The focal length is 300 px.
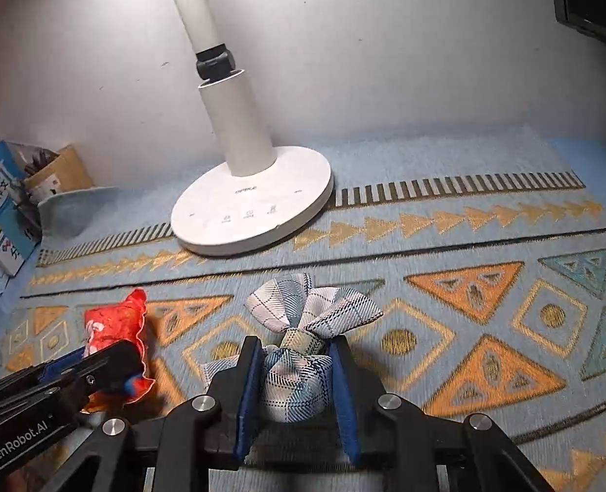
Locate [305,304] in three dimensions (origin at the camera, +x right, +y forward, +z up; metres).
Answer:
(0.001, 0.122, -0.024)

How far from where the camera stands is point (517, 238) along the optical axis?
172mm

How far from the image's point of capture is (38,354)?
192mm

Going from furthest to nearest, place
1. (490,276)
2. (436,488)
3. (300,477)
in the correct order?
(490,276) > (300,477) > (436,488)

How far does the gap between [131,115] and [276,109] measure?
18.5cm

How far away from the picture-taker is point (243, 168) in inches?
10.88

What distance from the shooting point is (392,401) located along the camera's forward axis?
74 mm

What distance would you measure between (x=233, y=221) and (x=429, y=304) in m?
0.153

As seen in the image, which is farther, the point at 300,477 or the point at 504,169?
the point at 504,169

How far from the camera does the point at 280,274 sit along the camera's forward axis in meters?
0.199

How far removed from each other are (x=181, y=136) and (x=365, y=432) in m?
0.359

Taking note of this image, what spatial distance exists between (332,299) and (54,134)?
470 mm

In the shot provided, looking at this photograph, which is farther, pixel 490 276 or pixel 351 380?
pixel 490 276

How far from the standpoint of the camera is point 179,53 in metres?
0.261

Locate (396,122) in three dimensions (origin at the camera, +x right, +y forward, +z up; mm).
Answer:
(103, 301, 137)

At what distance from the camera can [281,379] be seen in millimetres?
100

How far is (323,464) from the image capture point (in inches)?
4.20

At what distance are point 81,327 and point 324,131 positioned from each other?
31.3cm

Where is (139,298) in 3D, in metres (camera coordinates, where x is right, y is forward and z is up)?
(-0.111, 0.182, -0.034)

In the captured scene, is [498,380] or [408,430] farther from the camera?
[498,380]

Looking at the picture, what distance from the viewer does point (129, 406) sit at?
0.472 feet

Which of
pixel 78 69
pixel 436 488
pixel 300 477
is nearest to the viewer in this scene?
pixel 436 488

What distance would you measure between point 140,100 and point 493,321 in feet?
1.317
